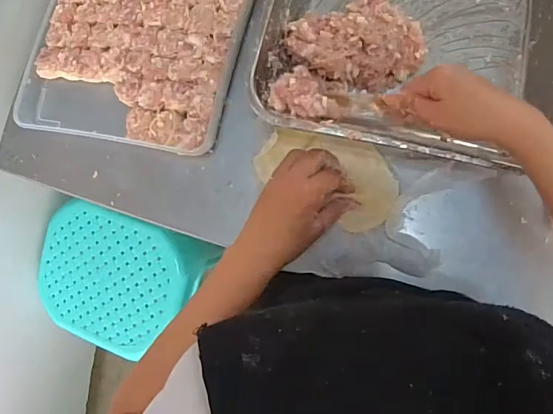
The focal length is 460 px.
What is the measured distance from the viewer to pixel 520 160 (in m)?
0.335

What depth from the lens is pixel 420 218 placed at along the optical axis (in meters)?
0.492

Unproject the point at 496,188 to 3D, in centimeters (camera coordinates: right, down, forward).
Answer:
(24.6, -2.3, 47.3)

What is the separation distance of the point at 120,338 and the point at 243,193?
448 mm

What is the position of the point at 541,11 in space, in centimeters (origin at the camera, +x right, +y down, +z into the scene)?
(30.6, -24.3, 44.3)

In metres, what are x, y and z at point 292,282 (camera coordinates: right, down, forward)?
(0.017, 0.080, 0.480)

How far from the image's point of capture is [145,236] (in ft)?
2.605

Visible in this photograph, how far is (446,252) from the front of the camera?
19.10 inches

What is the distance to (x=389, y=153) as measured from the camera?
1.615 feet

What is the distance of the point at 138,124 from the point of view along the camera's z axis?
20.01 inches

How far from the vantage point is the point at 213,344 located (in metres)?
0.273

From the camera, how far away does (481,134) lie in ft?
1.167

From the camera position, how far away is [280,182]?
43.7 centimetres

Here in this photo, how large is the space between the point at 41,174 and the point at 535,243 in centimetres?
63.8
